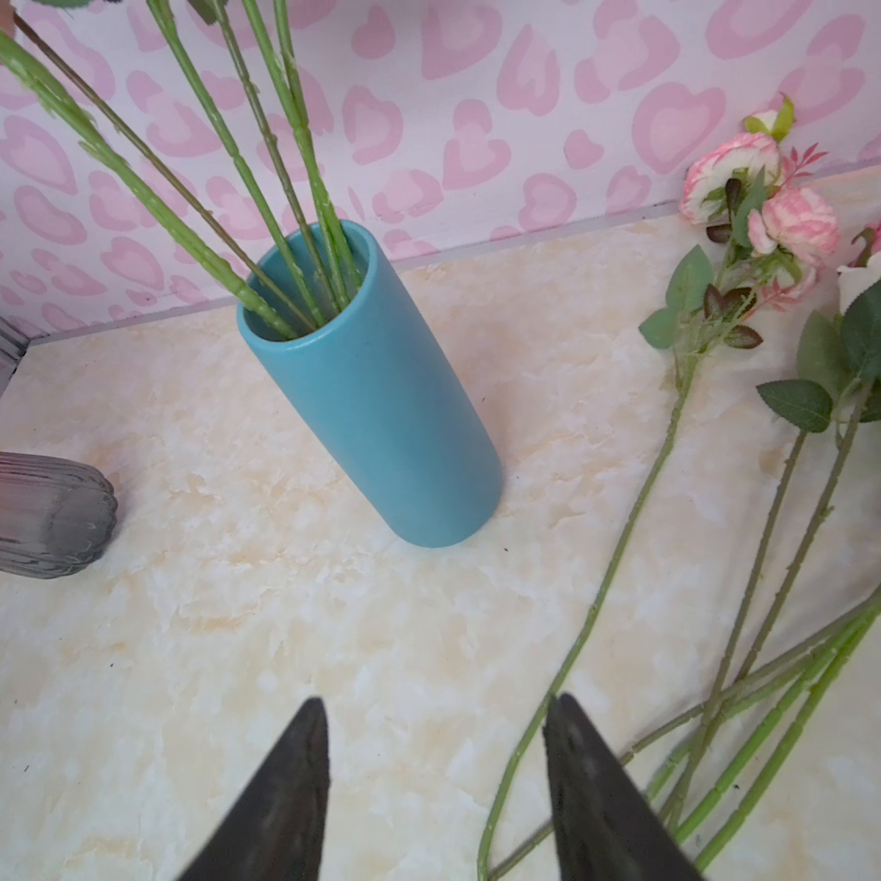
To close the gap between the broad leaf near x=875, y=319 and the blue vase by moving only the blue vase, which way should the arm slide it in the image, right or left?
right

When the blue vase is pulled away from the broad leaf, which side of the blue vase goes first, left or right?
left

